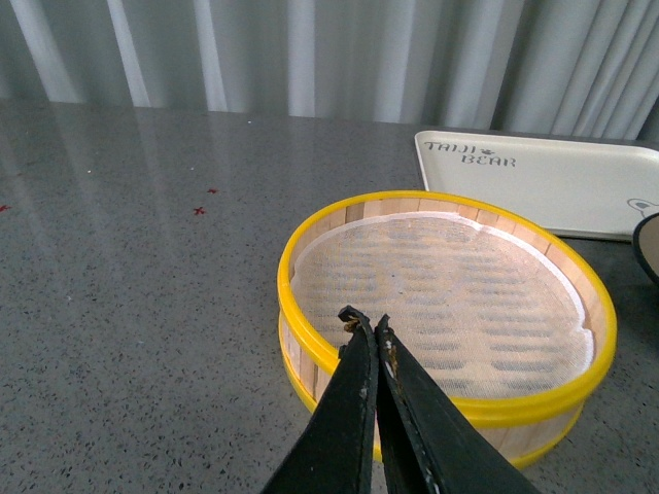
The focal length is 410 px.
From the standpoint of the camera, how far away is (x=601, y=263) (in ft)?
1.320

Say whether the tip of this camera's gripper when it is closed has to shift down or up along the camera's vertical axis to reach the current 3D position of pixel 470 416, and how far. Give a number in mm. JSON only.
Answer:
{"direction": "down", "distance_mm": 55}

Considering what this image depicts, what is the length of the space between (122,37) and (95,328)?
560mm

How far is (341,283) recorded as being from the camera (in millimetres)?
313

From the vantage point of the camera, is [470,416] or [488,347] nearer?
[470,416]

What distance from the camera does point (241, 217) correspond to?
17.35 inches

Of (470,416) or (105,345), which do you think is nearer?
(470,416)

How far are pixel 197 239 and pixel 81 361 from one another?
15.8cm

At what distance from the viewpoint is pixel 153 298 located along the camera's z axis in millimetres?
334

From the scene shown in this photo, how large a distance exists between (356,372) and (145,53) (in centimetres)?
76.2

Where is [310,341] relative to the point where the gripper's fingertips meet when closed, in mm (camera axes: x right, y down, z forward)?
(-19, 26, 118)

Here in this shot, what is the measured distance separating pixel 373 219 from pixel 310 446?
1.020 ft

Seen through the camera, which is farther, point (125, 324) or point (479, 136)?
point (479, 136)

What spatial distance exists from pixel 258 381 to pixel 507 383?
155mm

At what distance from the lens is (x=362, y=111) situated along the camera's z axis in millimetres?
719

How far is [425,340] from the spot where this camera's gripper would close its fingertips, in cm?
18.2

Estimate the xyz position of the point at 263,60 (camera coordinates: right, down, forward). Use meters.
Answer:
(-0.112, -0.328, 0.695)

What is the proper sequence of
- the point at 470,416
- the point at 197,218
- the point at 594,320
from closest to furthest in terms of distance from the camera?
the point at 470,416
the point at 594,320
the point at 197,218

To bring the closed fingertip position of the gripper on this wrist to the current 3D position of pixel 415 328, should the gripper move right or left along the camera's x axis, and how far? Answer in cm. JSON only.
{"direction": "right", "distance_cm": 5.0}

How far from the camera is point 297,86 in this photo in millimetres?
692

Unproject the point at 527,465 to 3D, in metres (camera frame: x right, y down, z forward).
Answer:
(0.114, 0.121, 0.233)

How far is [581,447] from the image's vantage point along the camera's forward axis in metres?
0.246

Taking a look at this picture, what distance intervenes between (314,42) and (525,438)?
619mm

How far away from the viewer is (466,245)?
35.7 centimetres

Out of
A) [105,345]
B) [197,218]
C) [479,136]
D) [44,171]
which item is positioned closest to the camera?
[105,345]

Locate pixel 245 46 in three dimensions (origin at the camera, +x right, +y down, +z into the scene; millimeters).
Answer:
(-137, -340, 673)

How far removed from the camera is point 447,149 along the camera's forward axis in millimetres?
634
